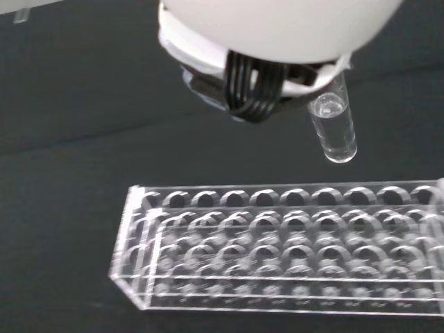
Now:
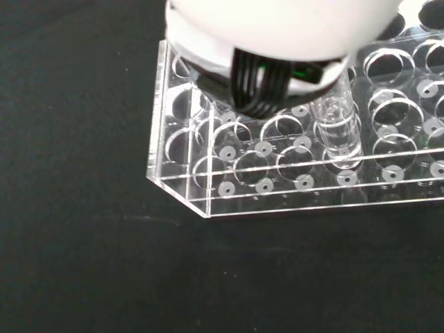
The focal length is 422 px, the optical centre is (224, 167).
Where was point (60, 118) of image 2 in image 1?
[42, 218]
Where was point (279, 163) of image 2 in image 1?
[200, 275]
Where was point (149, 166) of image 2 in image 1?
[111, 267]
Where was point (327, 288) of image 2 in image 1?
out of view
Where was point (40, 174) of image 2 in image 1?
[17, 260]
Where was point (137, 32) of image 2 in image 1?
[115, 164]
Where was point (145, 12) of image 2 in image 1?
[124, 150]
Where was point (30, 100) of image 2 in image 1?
[20, 200]
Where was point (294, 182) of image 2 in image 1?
[208, 290]
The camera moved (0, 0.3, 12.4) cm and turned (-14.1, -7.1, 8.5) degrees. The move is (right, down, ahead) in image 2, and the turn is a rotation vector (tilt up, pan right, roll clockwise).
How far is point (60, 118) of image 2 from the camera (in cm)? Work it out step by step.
Same point in image 1: (42, 218)
Lens distortion: small
With the camera's turn undone = (42, 218) rotated by (14.1, 7.1, -8.5) degrees = (104, 135)
Disparity in x = 104 - 60 = 44 px
Pixels from centre = 104 - 224 = -120 px
Depth = (focal length * move right - pixels from centre * move ahead) / disparity = (422 * 0 - (-120) * 12.4) / 44 = (0 - (-1488)) / 44 = 1488 / 44 = 33.8 cm
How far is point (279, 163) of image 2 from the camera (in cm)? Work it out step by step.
Same point in image 1: (200, 275)
Lens distortion: small
With the camera's turn undone = (200, 275) rotated by (14.1, 7.1, -8.5) degrees = (261, 168)
Disparity in x = 261 - 279 = -18 px
Pixels from centre = 261 - 224 = 37 px
Depth = (focal length * move right - pixels from centre * move ahead) / disparity = (422 * 0 - 37 * 12.4) / (-18) = (0 - 458.8) / (-18) = -458.8 / (-18) = 25.5 cm
